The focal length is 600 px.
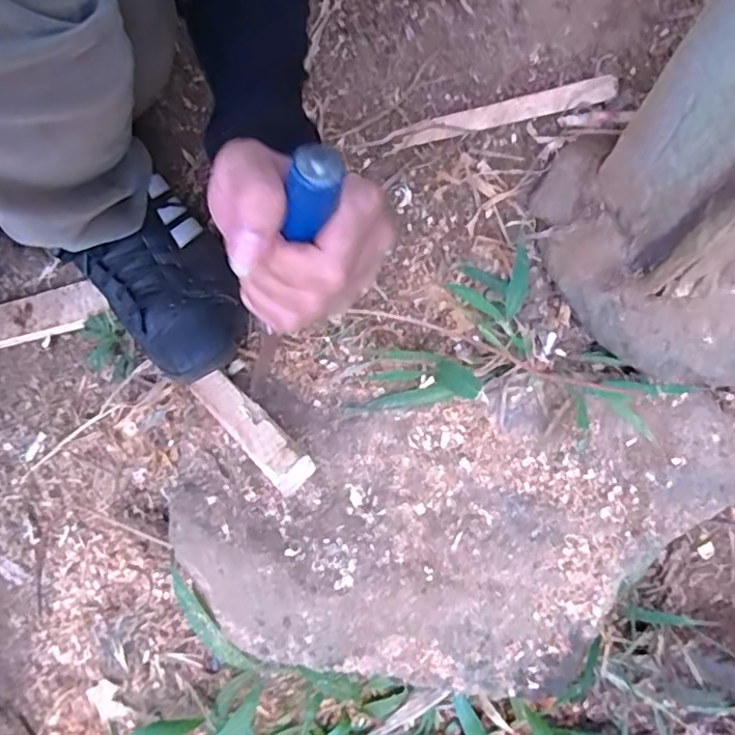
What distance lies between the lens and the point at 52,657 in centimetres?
62.5

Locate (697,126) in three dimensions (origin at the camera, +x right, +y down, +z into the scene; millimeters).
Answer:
(177, -130, 326)

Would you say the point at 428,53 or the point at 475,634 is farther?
the point at 428,53

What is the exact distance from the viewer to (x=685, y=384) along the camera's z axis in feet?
1.47

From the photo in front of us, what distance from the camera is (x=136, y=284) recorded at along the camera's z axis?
1.565 ft

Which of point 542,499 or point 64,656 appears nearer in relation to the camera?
point 542,499

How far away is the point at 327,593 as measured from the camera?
434 millimetres

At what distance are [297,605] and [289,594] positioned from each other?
13 mm

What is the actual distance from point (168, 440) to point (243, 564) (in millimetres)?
146

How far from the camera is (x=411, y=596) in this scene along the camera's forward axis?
17.18 inches

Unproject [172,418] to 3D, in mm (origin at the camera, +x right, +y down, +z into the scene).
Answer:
(-171, 44, 525)

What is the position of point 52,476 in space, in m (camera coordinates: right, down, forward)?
(-0.314, 0.108, 0.593)

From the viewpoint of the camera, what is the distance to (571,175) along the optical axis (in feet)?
1.47

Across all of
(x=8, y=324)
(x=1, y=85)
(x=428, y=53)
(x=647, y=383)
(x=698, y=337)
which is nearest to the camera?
(x=1, y=85)

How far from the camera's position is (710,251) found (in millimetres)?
353

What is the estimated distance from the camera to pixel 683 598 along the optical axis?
1.721 ft

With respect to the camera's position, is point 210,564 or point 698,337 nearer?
point 698,337

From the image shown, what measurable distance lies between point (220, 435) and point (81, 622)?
0.960ft

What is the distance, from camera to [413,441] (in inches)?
18.50

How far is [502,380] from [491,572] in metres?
0.14

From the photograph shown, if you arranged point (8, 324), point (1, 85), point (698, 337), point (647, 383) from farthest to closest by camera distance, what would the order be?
point (8, 324) → point (647, 383) → point (698, 337) → point (1, 85)

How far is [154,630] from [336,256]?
1.662 feet

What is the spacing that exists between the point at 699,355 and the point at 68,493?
0.57 meters
